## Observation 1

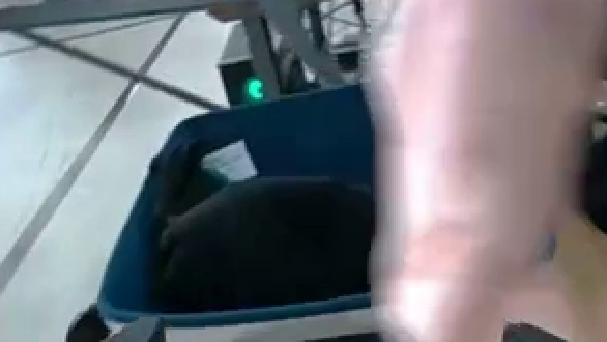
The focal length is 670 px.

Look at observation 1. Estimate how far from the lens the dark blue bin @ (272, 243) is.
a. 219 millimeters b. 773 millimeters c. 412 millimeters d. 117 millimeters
c
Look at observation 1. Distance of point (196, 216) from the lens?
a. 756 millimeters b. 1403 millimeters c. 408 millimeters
c
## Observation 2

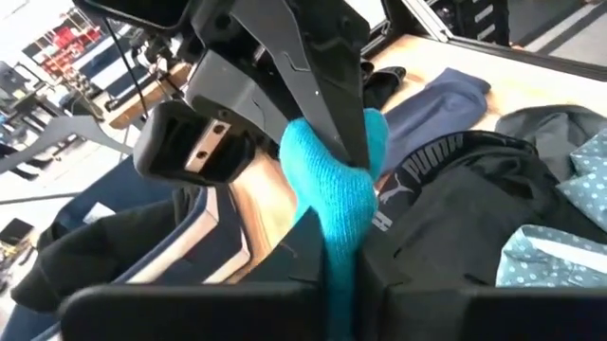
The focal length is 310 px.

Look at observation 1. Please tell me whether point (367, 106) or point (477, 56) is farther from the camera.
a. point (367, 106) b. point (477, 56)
a
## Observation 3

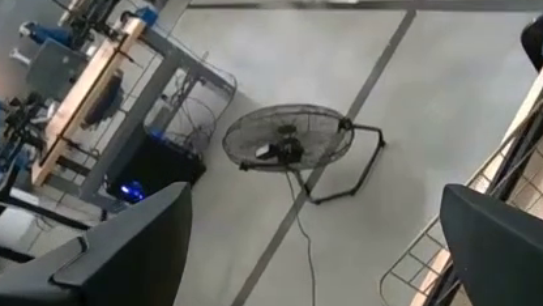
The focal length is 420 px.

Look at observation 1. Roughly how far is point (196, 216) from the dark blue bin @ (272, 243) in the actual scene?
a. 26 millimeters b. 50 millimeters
b
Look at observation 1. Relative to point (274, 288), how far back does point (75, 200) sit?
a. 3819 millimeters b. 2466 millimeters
b
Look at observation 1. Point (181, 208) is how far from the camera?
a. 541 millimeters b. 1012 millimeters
a
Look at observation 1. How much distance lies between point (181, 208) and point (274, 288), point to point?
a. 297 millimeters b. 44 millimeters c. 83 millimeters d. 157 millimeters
d
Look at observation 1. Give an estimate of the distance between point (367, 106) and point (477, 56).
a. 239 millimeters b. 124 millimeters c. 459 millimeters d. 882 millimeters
c
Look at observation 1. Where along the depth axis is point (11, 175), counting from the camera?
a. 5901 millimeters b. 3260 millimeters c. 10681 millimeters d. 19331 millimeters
b
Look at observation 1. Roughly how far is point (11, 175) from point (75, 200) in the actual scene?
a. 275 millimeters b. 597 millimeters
b
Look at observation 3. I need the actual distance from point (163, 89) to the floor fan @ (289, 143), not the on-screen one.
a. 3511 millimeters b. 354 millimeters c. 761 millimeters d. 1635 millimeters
d
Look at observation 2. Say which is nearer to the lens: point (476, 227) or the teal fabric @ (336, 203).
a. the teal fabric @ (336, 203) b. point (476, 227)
a
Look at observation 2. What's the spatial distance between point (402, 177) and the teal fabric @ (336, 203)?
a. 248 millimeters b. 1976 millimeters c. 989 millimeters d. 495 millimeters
a
